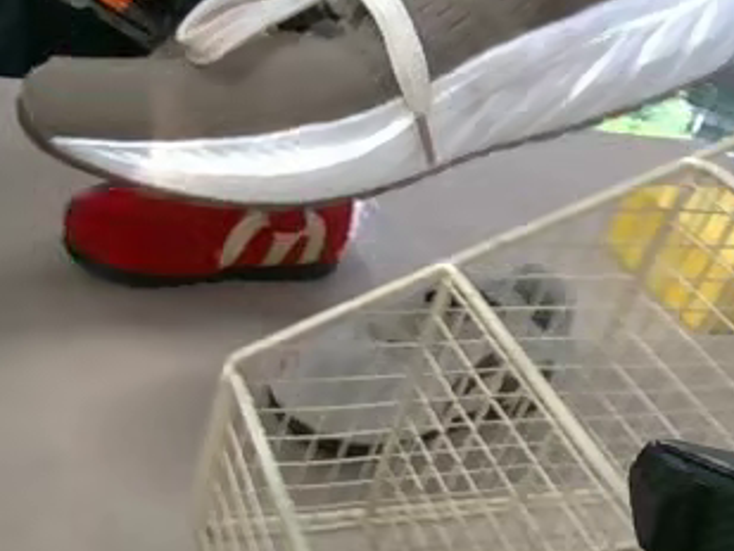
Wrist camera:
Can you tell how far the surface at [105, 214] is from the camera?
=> Maybe 44.0 cm.
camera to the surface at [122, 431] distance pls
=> The camera is 37.7 cm from the surface at [122, 431].
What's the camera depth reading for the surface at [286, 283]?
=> The surface at [286, 283] sits about 50.0 cm away.
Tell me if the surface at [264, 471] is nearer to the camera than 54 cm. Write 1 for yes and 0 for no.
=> 1
